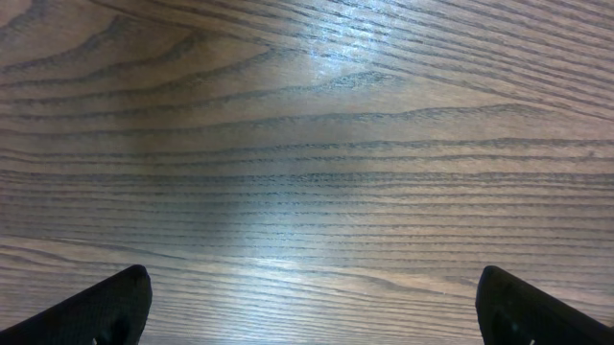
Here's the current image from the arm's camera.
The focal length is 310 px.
depth reading for point (242, 108) = 15.0 cm
depth at point (361, 187) = 17.5 cm
farther object (point (169, 272) | point (438, 41)) = point (169, 272)
camera range to point (65, 294) = 18.6 cm
depth to point (252, 178) = 16.6 cm
